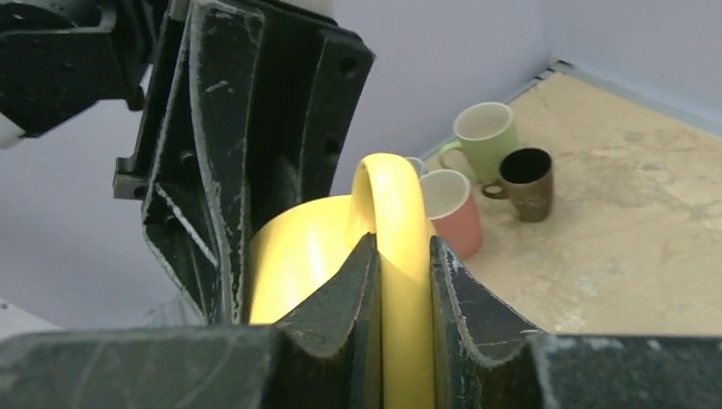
[request] Less than 15 centimetres from the camera: is that where the surface at column 60, row 107 is?
[reply] nope
[request] From this vantage point, how far off is the surface at column 39, row 75? No need to be exact. Write numbers in words.
[reply] twenty-four centimetres
[request] Do you think the surface at column 410, row 17 or the surface at column 308, row 122 is closer to the camera?
[reply] the surface at column 308, row 122
